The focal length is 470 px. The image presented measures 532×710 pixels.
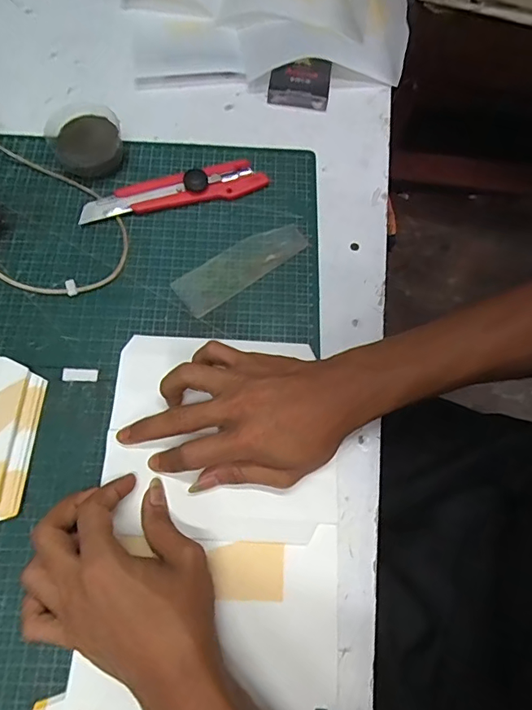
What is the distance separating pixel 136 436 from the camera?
346 millimetres

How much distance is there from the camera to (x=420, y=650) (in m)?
0.384

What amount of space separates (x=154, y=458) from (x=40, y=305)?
0.548 ft

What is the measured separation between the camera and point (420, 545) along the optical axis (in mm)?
436

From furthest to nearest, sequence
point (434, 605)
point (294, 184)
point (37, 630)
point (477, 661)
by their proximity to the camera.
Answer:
point (294, 184) → point (434, 605) → point (477, 661) → point (37, 630)

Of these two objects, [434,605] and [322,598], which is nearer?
[322,598]

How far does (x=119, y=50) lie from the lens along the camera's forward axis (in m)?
0.508

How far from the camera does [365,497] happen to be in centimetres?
35.6

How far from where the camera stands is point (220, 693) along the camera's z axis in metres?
0.258

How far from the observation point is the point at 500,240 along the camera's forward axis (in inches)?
47.14

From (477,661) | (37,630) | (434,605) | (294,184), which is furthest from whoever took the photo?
(294,184)

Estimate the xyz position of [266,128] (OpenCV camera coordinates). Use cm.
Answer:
(0.0, -23.0, 47.6)

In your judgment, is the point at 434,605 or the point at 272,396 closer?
the point at 272,396

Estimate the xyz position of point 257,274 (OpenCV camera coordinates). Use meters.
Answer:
(-0.008, -0.071, 0.413)

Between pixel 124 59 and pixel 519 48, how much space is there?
0.398m

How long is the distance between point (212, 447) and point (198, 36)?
457mm

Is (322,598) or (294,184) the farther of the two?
(294,184)

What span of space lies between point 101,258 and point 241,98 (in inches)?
9.10

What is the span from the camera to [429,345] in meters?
0.335

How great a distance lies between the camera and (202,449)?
12.42 inches

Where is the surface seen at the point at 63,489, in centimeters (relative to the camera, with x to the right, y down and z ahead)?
(-14.9, 9.9, 34.6)

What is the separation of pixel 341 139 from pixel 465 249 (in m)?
0.851

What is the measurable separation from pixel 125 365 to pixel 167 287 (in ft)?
0.253
